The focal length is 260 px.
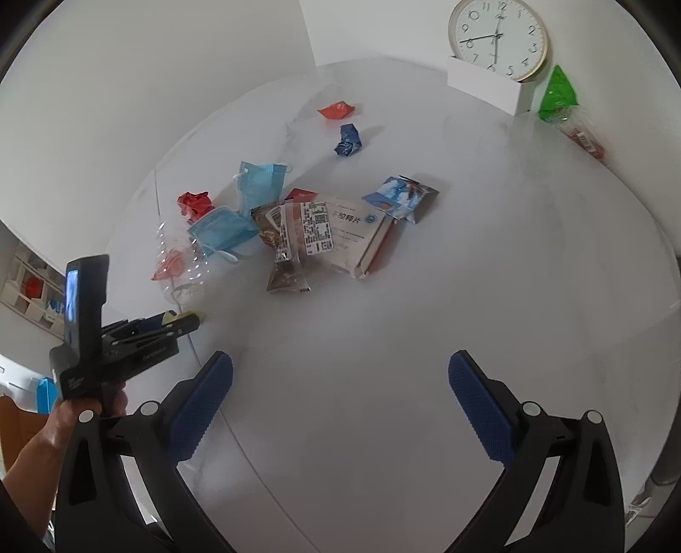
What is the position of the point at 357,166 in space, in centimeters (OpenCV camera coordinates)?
(2.4, -15.8, 34.6)

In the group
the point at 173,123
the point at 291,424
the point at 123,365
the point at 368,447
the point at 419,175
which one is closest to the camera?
the point at 123,365

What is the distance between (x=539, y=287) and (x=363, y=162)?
0.28 m

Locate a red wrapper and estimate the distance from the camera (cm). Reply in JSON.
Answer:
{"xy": [336, 111], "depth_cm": 40.9}

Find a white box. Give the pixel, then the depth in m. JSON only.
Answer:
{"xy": [489, 85], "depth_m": 0.371}

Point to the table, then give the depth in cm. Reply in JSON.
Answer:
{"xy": [383, 319], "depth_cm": 23.9}

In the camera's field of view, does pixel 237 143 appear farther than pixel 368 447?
Yes

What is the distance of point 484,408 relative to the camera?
0.07 metres

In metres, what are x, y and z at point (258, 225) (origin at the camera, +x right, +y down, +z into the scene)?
(-0.092, -0.061, 0.282)

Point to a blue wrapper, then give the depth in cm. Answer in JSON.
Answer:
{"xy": [349, 141], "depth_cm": 35.2}

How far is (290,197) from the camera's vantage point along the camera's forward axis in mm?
308

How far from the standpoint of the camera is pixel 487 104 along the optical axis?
405 millimetres

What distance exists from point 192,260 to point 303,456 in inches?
11.11

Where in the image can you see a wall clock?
(498, 38)

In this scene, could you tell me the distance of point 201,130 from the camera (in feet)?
1.79

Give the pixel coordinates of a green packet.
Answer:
(558, 93)

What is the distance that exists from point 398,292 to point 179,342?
25.5 cm

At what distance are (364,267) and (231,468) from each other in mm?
241

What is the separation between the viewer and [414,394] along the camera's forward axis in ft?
0.66

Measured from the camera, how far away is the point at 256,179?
0.926ft

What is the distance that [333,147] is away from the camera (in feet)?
1.24

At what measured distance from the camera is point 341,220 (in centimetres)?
27.8

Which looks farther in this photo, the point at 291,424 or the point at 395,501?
the point at 291,424
